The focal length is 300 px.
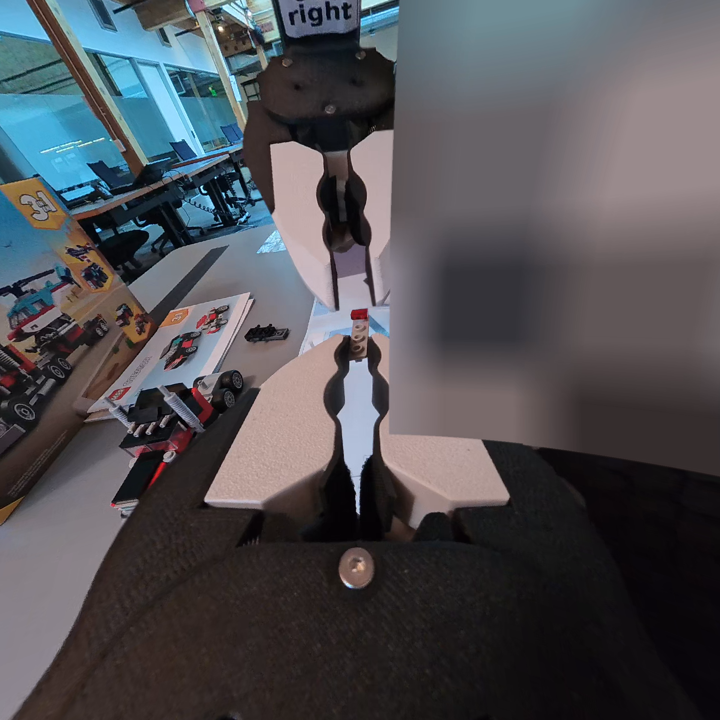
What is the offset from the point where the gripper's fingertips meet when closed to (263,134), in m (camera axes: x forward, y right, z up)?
(0.013, -0.049, 0.107)

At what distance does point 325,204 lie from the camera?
159mm

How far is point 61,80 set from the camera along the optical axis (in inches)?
161.19

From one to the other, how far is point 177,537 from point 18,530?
0.280 metres

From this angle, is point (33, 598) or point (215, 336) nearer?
point (33, 598)

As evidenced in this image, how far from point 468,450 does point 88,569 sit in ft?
0.804

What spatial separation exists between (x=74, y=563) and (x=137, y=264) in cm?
314.7

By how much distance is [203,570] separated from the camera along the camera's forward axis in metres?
0.049

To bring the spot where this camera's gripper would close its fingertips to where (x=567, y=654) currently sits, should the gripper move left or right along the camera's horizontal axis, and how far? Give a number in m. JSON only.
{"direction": "right", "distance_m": 0.029}

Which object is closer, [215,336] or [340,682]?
[340,682]

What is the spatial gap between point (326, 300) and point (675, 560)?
172mm

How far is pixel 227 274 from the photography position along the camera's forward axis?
0.538 m

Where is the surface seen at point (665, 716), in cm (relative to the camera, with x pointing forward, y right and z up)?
(3.8, 3.9, -4.5)

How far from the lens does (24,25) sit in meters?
3.761

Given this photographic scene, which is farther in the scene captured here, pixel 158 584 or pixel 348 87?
pixel 348 87

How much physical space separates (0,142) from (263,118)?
6.034 metres

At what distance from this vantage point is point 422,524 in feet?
0.192

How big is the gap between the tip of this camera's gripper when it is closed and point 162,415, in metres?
0.147

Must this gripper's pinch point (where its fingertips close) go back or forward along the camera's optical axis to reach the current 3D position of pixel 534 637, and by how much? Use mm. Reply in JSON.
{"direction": "back", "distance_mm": 102}

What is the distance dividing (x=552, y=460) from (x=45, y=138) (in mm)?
6370

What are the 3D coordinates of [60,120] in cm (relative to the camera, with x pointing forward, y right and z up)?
(410.0, -405.9, 325.0)

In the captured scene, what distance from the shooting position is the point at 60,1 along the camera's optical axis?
407.3 cm

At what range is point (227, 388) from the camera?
0.258 meters

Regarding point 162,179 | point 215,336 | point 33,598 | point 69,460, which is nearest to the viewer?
point 33,598

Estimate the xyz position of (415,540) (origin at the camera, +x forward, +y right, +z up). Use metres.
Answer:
(0.058, 0.011, -0.034)

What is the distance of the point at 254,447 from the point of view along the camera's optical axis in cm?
7.5

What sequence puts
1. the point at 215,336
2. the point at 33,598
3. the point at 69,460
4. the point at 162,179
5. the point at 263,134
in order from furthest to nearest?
the point at 162,179
the point at 215,336
the point at 69,460
the point at 33,598
the point at 263,134
